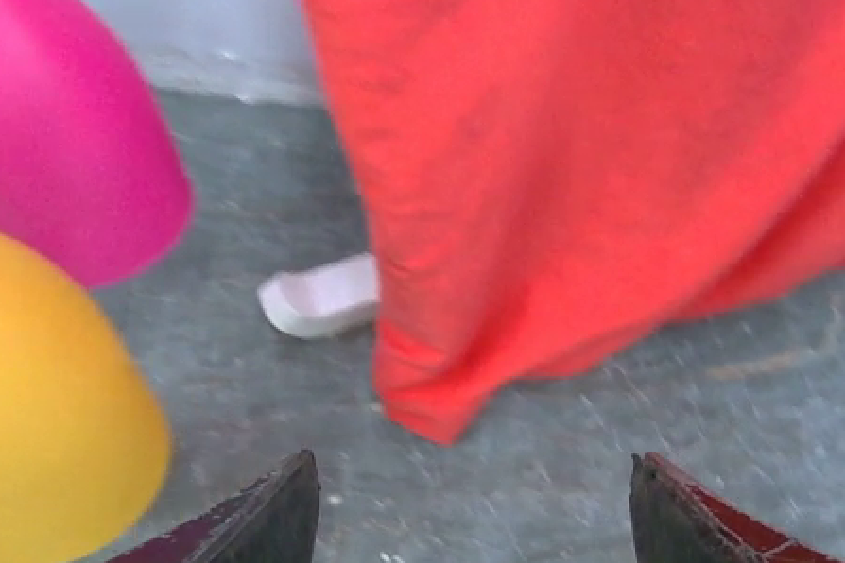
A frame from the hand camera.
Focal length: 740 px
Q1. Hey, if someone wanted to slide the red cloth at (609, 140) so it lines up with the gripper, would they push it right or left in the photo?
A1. left

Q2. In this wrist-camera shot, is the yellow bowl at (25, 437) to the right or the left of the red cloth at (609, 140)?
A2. left

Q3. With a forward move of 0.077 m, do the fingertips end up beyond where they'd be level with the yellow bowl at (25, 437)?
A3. yes

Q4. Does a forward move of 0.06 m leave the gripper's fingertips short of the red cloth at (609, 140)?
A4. yes

